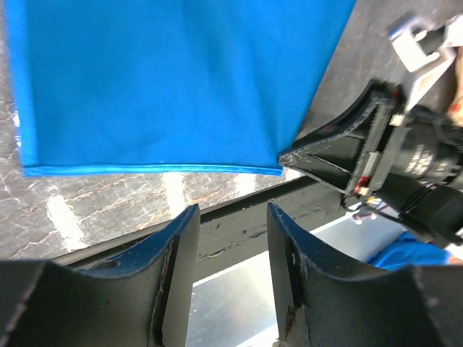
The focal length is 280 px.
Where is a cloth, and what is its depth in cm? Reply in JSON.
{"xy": [134, 86], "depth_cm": 20.7}
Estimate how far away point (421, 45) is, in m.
0.214
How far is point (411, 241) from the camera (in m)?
0.778
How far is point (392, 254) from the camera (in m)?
0.763
